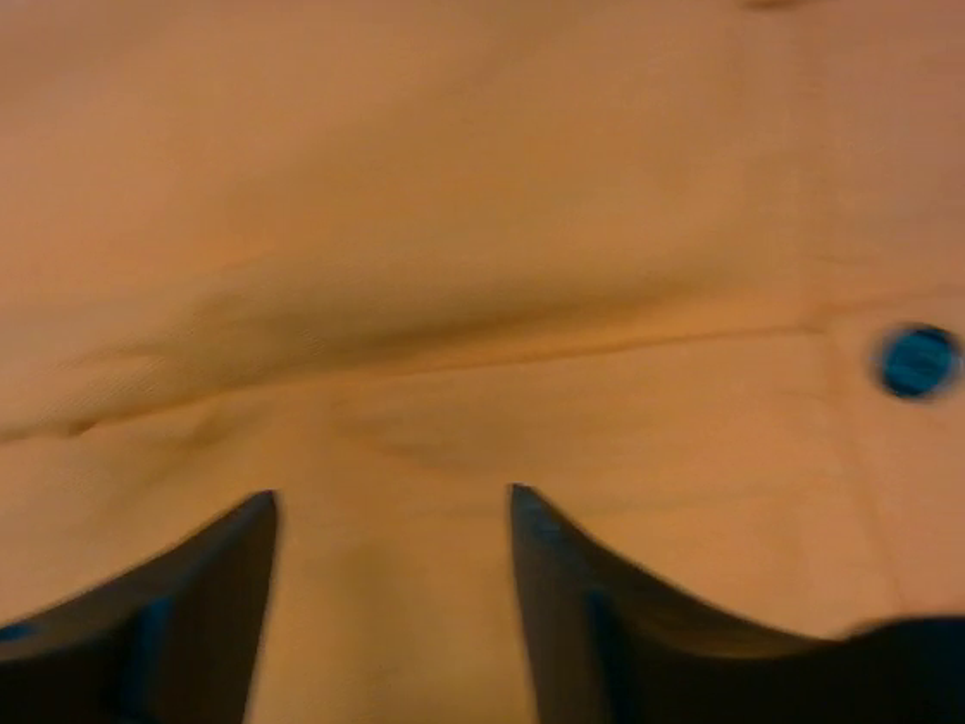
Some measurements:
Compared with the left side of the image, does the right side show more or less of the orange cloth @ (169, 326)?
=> less
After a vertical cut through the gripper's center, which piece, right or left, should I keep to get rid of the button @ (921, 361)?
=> left
